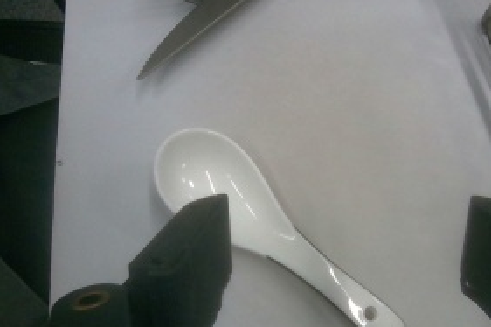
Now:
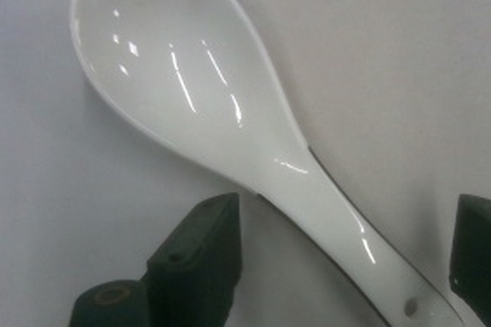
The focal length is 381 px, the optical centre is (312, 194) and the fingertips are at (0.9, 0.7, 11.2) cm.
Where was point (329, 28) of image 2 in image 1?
[296, 156]
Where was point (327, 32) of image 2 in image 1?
[295, 158]
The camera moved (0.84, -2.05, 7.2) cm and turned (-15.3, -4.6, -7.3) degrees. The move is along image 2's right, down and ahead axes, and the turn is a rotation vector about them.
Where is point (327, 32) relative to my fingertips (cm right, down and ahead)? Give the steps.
In image 1: (295, 158)
Lens distortion: small, but the point shifts too little to triangulate reliably
Depth ≈ 11.8 cm
Right of the camera = (x - centre x) * depth / focal length = (327 - 312) * 11.8 / 381 = 0.5 cm
Down from the camera = (y - centre y) * depth / focal length = (32 - 194) * 11.8 / 381 = -5.0 cm
Offset = (right, down, depth) - fingertips = (0.5, -5.0, 11.8) - (0.9, 0.7, 11.2) = (-0.4, -5.7, 0.6) cm
Would the fingertips close on that exact spot? no
